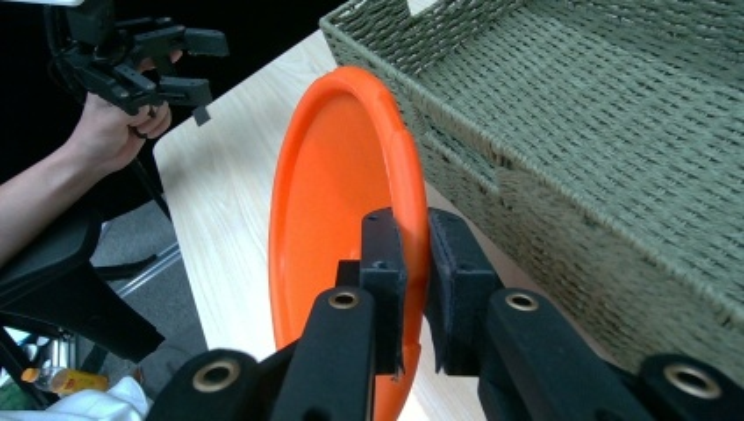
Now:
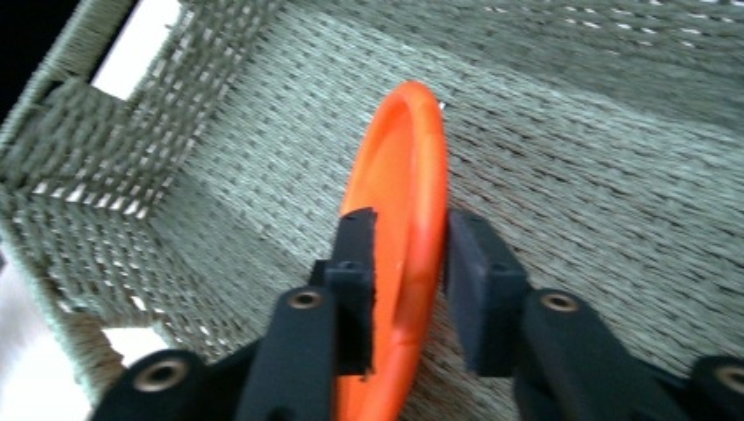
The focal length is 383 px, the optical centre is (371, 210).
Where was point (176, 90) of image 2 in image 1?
[437, 27]
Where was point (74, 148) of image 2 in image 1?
[372, 30]
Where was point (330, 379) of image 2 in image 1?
on the gripper
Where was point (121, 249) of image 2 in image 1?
hidden
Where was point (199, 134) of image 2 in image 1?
[426, 67]
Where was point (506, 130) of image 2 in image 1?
[695, 109]
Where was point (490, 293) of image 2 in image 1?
on the gripper
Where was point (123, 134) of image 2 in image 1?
[397, 38]
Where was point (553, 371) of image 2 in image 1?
on the gripper
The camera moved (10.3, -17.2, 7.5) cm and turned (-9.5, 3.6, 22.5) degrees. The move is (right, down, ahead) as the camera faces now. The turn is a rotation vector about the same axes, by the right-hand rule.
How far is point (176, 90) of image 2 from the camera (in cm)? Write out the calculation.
Same point in image 1: (437, 27)
Lens distortion: small
Without the rotation = (437, 27) rotated by (9.5, -3.6, -22.5) degrees = (323, -65)
Parallax in y = -65 − 90 = -155 px
Pixels from centre = -65 − 210 = -275 px
Depth = (focal length × move down − pixels from centre × move ahead) / parallax = (383 × (-17.2) − (-275) × 7.5) / (-155) = (-6587.6 − (-2062.5)) / (-155) = -4525.1 / (-155) = 29.2 cm
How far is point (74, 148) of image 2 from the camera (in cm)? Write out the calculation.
Same point in image 1: (372, 30)
Lens distortion: small
Without the rotation = (372, 30) rotated by (9.5, -3.6, -22.5) degrees = (258, -35)
Parallax in x = 258 − 74 = 184 px
Pixels from centre = 258 − 371 = -113 px
Depth = (focal length × move right − pixels from centre × move ahead) / parallax = (383 × 10.3 − (-113) × 7.5) / 184 = (3944.9 − (-847.5)) / 184 = 4792.4 / 184 = 26.0 cm
